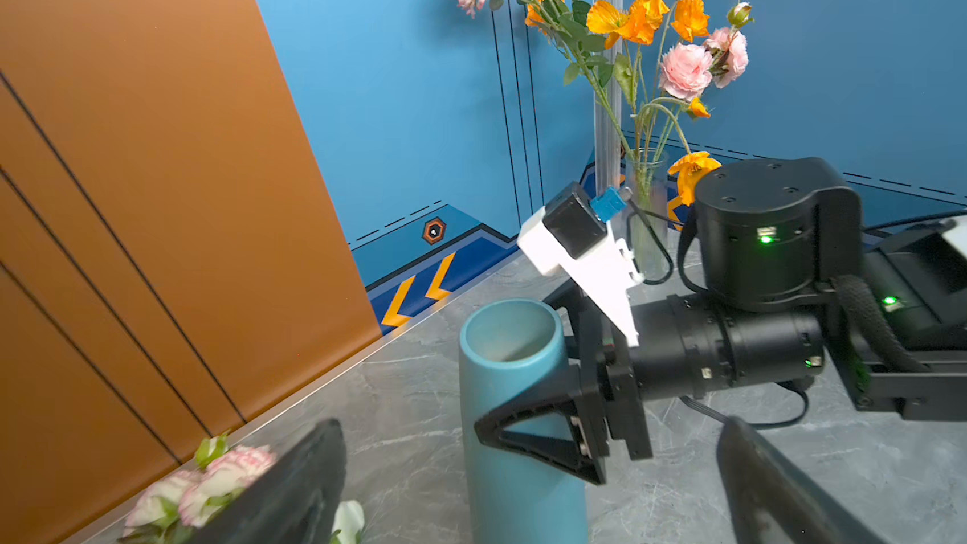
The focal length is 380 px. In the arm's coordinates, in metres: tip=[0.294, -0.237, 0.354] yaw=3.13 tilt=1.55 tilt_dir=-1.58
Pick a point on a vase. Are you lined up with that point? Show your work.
Vase: at (530, 520)
Going straight down, the gripper lands: below the picture
Gap right in the picture ≈ -0.018 m
Gap up in the picture ≈ 0.086 m
Picture right, in the arm's axes = (cos(yaw), sin(yaw)) = (cos(3.13), sin(3.13)) = (-1.000, 0.012)
Picture up, in the arm's axes = (-sin(yaw), cos(yaw)) = (-0.012, -1.000)
Move = gap right * picture right + gap up * picture up = -0.018 * (-1.000, 0.012) + 0.086 * (-0.012, -1.000) = (0.017, -0.086) m
Goal = tip + move = (0.294, -0.237) + (0.017, -0.086) = (0.311, -0.323) m
Length of the move = sqrt(0.017^2 + (-0.086)^2) = 0.088 m
Lined up (within 0.02 m)? 0.088 >= 0.02, so no
